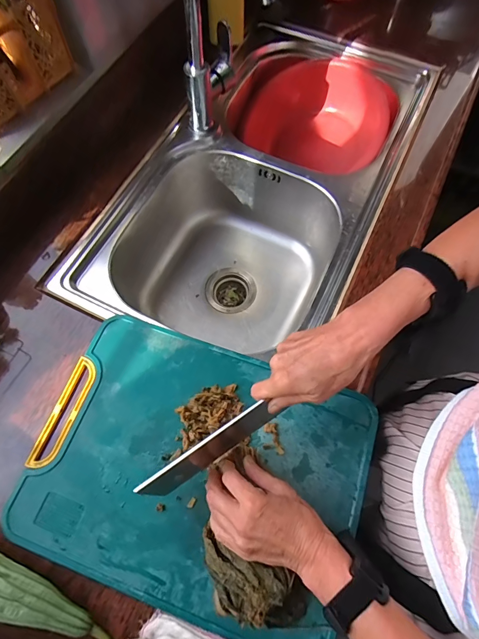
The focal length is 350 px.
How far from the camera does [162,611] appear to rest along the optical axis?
380 mm

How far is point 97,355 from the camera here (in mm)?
486

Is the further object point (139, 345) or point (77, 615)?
point (139, 345)

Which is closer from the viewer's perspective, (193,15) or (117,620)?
(117,620)

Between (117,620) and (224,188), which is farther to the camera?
(224,188)

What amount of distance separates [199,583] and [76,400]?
0.867ft

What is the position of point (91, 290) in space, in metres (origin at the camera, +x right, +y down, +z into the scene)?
(-0.238, -0.046, 0.561)

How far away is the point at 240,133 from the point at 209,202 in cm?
22.3

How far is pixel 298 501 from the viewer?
1.161 feet

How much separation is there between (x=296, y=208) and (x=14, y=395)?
0.590 metres

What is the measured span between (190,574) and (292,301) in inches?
20.75

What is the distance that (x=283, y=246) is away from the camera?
2.604ft

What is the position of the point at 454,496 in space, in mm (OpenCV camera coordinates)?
(184, 151, 300)

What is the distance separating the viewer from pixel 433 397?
1.339ft

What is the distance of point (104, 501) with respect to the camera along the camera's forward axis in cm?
41.9

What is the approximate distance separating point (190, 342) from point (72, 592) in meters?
0.313

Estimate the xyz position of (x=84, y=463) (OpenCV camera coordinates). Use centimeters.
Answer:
(-19.1, 17.7, 43.1)

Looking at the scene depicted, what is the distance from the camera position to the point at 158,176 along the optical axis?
0.643 metres

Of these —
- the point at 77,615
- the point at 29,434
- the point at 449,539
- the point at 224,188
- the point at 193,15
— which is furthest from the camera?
the point at 224,188

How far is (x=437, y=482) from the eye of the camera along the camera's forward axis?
30.9cm

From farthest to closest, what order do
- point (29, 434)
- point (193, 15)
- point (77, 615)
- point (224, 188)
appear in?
point (224, 188) > point (193, 15) > point (29, 434) > point (77, 615)

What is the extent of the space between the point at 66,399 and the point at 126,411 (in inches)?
3.34

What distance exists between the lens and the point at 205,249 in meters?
0.825
